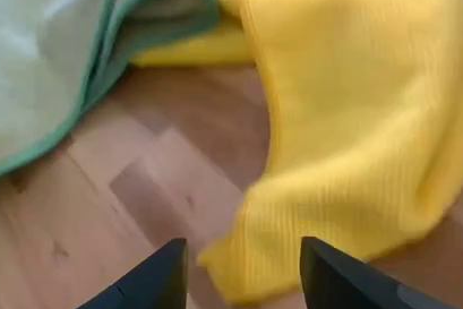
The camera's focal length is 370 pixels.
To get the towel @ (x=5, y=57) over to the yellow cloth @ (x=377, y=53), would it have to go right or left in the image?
Right

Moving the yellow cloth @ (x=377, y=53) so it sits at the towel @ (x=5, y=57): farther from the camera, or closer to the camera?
Farther

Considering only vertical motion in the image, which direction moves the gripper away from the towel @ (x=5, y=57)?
Down

